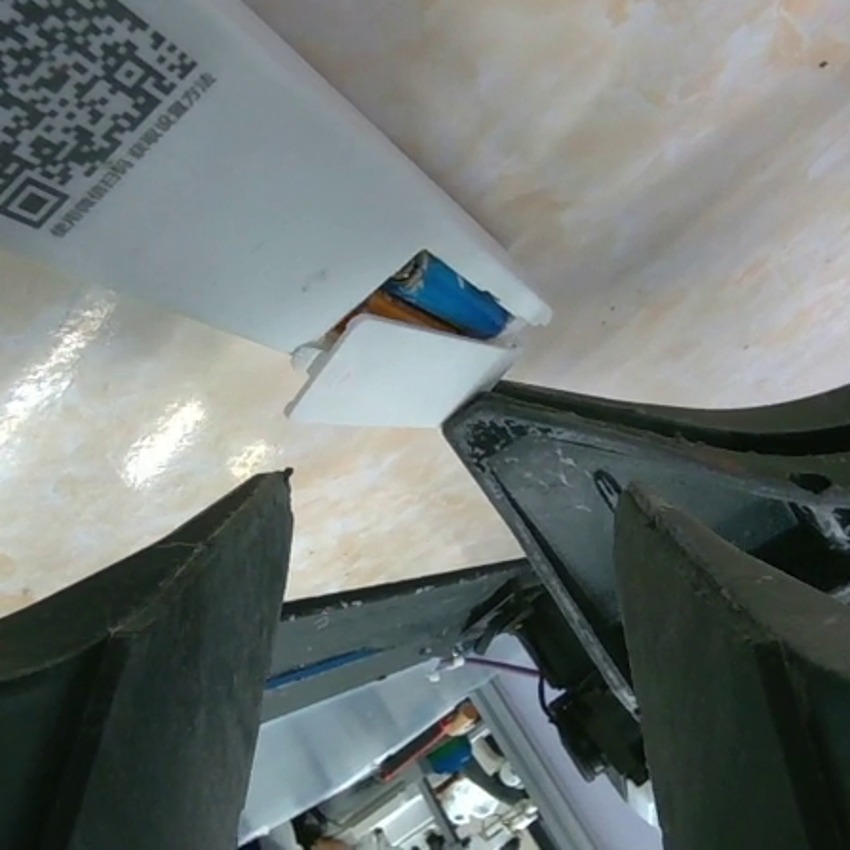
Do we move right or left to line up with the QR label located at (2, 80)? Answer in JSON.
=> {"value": "left"}
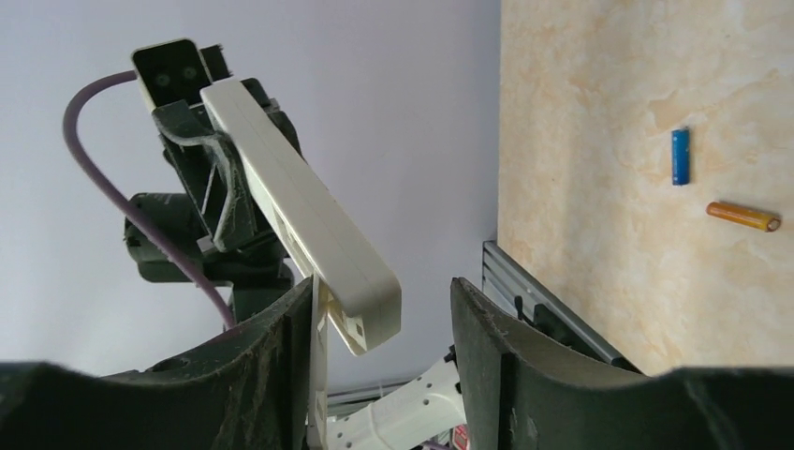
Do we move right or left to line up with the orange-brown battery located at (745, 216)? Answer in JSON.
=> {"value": "right"}
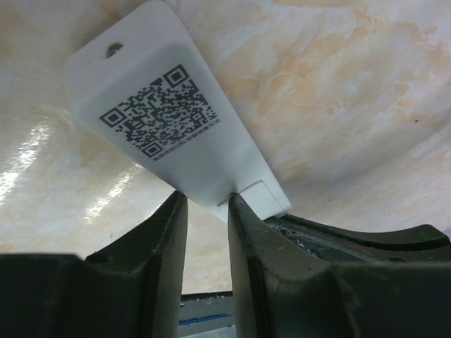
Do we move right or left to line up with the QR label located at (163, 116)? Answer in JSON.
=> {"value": "left"}
